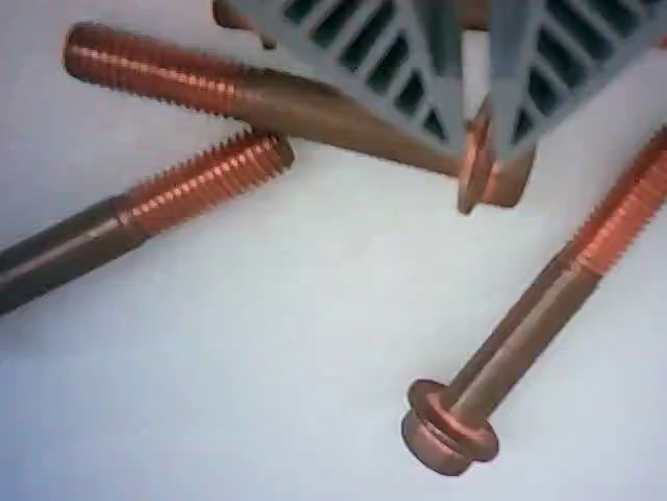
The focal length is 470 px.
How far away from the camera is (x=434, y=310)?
13.7 cm

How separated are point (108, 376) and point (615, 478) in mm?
153

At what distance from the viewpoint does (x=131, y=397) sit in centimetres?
14.7

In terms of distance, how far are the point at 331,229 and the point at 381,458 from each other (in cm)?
7.1

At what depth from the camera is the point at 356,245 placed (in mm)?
135

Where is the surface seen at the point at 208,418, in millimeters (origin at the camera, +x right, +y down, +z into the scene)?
(-38, 52, 146)

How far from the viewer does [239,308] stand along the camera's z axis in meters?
0.141

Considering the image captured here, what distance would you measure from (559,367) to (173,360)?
0.115m

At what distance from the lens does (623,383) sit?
0.136 m

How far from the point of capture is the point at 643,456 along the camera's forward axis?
0.441 ft

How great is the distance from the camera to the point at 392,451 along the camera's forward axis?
0.466 ft

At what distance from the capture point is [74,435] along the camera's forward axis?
14.9 centimetres

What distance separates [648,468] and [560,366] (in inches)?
1.48

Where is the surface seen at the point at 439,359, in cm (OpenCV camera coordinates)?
(3.1, 3.2, 14.0)
